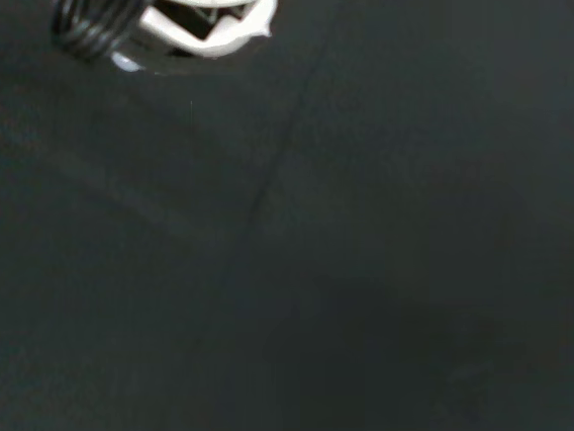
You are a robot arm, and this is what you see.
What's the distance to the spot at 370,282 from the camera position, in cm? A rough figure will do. 44 centimeters
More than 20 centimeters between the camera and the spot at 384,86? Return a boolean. true
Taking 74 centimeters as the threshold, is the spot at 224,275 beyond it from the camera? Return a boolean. false
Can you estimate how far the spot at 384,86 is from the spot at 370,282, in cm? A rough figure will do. 15 centimeters
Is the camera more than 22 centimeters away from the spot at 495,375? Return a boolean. true
